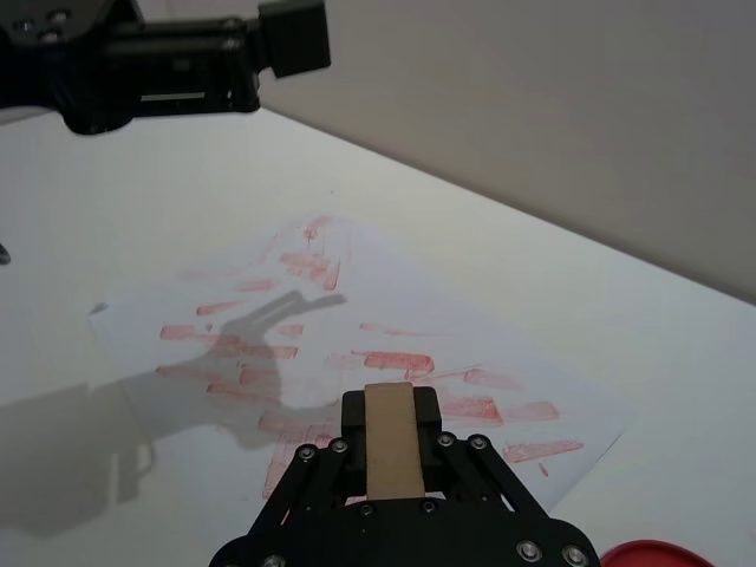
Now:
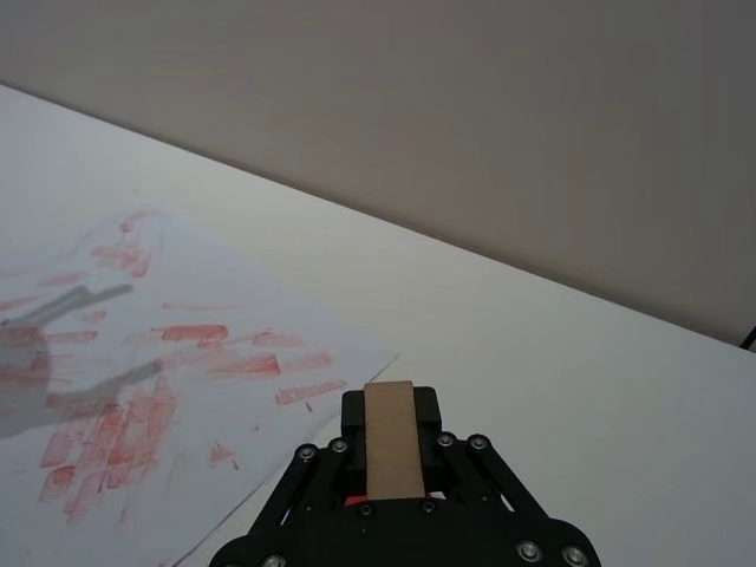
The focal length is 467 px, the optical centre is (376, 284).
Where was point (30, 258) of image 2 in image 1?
[223, 259]
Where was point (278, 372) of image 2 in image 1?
[499, 421]
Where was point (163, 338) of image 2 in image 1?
[366, 364]
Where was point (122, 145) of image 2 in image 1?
[295, 146]
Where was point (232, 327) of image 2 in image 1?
[437, 359]
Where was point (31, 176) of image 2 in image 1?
[215, 174]
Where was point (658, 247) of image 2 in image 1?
out of view
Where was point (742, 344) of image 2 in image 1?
out of view
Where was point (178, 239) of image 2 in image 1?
[365, 250]
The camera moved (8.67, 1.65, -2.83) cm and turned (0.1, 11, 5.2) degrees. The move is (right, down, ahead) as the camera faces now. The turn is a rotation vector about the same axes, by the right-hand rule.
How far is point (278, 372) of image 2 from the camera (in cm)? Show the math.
Same point in image 1: (499, 421)
Lens distortion: small
With the camera's turn undone = (499, 421) rotated by (-0.1, -11, -5.2) degrees = (418, 410)
Parallax in x = 418 − 278 = 140 px
Pixels from centre = 418 − 376 = 42 px
Depth = (focal length × move right − pixels from centre × move ahead) / parallax = (467 × 8.67 − 42 × (-2.83)) / 140 = (4048.89 − (-118.86)) / 140 = 4167.75 / 140 = 29.8 cm
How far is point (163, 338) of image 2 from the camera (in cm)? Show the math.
Same point in image 1: (366, 364)
Lens distortion: small
With the camera's turn undone = (366, 364) rotated by (-0.1, -11, -5.2) degrees = (283, 371)
Parallax in x = 283 − 163 = 120 px
Pixels from centre = 283 − 376 = -93 px
Depth = (focal length × move right − pixels from centre × move ahead) / parallax = (467 × 8.67 − (-93) × (-2.83)) / 120 = (4048.89 − 263.19) / 120 = 3785.7 / 120 = 31.5 cm
